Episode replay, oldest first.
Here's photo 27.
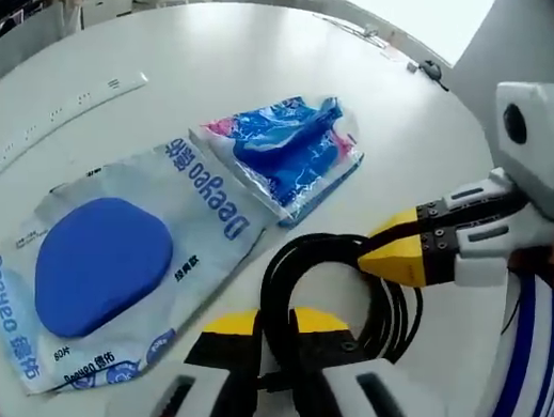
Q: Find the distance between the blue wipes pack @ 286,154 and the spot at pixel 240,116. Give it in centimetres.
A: Approximately 6.5 cm.
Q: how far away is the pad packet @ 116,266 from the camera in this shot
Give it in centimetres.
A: Maybe 10.1 cm.
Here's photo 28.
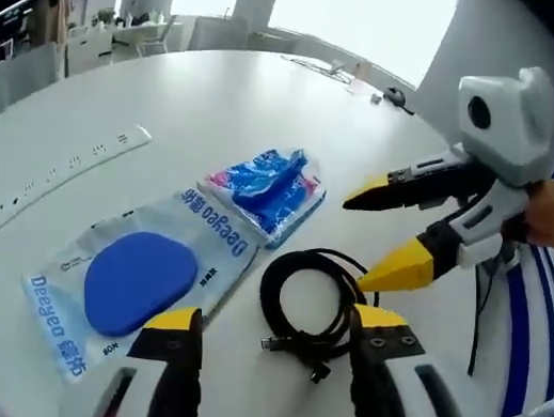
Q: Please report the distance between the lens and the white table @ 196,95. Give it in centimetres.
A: The camera is 42.1 cm from the white table @ 196,95.
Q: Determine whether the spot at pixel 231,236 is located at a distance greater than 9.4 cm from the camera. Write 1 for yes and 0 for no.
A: 1
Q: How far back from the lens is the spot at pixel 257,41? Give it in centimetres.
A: Looks like 160.4 cm.
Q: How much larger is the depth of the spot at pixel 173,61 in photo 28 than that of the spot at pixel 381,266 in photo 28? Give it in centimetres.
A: Around 47.5 cm deeper.
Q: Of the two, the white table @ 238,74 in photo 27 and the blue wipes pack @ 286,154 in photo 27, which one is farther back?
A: Probably the white table.
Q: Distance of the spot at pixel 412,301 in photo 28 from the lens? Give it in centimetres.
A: About 22.4 cm.
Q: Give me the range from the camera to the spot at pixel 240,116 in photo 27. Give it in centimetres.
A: Maybe 19.4 cm.
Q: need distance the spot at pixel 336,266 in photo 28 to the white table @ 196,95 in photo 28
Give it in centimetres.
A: Best guess: 43.4 cm.
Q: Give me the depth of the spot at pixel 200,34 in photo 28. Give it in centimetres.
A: 141.4 cm from the camera.
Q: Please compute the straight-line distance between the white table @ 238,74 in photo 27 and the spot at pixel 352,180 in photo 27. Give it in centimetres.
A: Around 20.2 cm, point to point.
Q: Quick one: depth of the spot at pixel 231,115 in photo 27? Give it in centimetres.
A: 20.6 cm.
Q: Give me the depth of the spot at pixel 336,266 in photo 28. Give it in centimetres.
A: Close to 22.2 cm.
